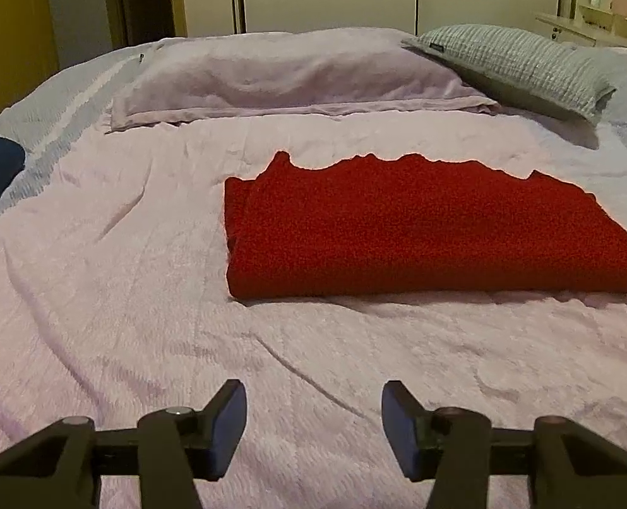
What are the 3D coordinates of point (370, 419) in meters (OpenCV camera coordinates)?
(0.037, 0.106, 0.293)

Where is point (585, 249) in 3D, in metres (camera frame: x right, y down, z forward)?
(0.261, -0.008, 0.403)

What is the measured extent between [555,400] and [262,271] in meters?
0.249

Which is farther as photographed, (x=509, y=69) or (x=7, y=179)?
(x=509, y=69)

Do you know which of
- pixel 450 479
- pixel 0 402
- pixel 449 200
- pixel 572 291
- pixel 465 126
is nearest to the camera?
pixel 450 479

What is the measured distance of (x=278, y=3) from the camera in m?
2.033

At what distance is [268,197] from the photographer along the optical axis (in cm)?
49.5

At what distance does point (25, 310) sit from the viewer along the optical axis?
38.4cm

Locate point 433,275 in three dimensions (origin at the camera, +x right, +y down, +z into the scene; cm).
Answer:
(9.9, 1.7, 38.5)

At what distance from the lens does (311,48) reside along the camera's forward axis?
2.985 ft

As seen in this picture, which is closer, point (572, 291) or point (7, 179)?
point (572, 291)

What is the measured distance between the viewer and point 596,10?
5.537 ft

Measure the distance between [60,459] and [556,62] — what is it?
0.965 metres

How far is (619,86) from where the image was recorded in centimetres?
97.8

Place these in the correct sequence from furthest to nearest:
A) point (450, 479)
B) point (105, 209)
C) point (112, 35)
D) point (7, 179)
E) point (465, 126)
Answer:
point (112, 35) → point (465, 126) → point (7, 179) → point (105, 209) → point (450, 479)

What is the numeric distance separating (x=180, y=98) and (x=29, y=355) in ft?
2.003

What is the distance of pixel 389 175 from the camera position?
539 mm

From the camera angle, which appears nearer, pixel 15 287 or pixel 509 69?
pixel 15 287

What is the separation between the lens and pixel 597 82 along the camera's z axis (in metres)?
0.803

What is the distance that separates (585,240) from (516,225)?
0.245 ft

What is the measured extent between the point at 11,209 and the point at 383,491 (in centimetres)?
59.5

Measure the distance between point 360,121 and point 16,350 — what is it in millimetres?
655

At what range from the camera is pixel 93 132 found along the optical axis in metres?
0.782
